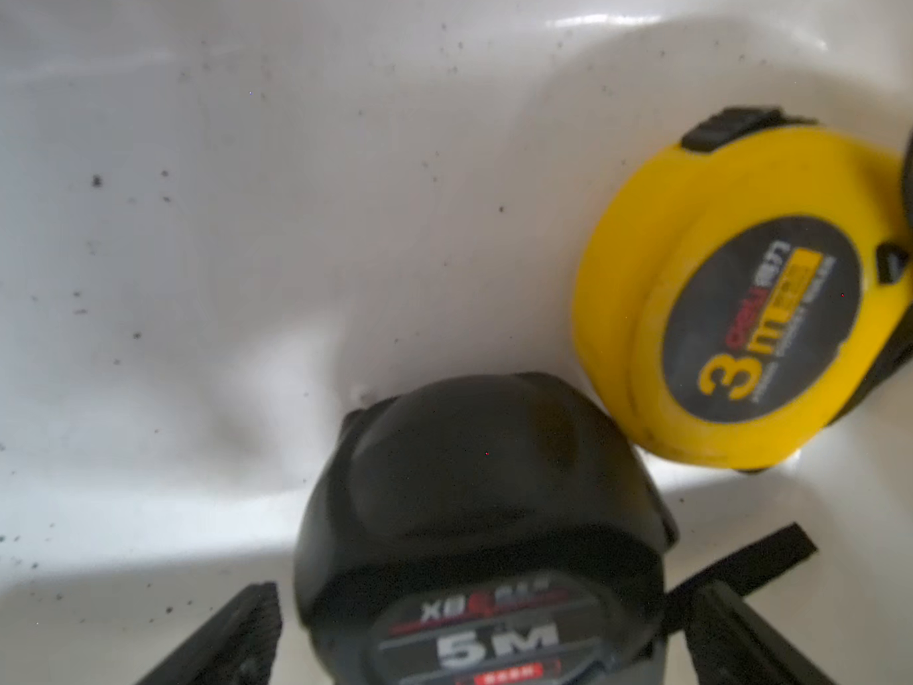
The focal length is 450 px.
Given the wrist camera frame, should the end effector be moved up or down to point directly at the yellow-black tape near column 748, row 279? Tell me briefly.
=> Shift up.
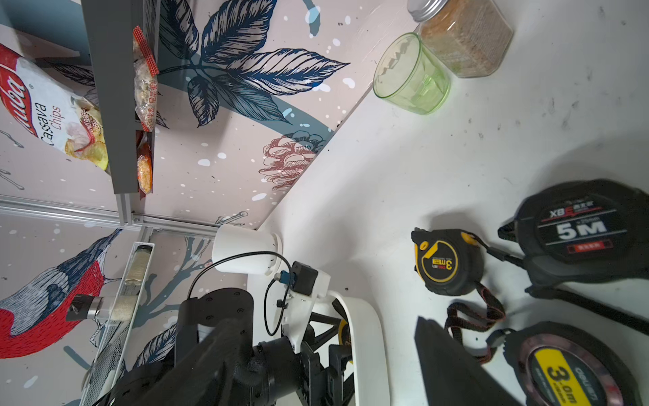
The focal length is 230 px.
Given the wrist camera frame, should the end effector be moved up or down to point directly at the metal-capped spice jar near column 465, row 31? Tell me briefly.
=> Shift up.
